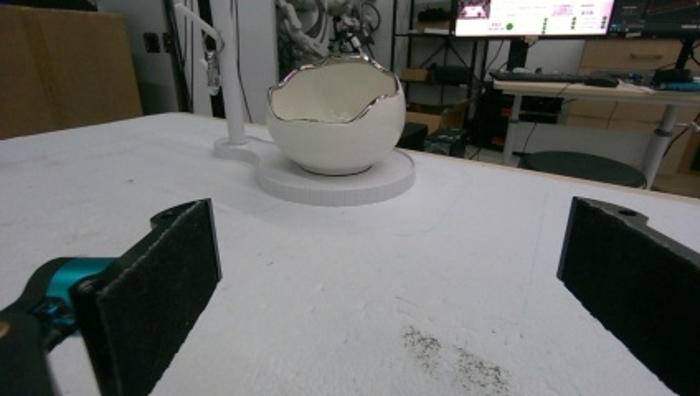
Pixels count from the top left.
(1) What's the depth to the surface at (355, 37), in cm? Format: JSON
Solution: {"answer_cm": 304.6}
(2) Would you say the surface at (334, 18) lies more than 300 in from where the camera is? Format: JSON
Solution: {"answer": false}
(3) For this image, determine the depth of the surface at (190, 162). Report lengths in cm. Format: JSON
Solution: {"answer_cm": 41.7}
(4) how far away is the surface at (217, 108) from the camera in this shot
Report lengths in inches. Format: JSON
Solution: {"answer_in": 61.0}
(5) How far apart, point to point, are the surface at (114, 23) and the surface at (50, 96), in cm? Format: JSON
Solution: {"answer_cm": 46.9}
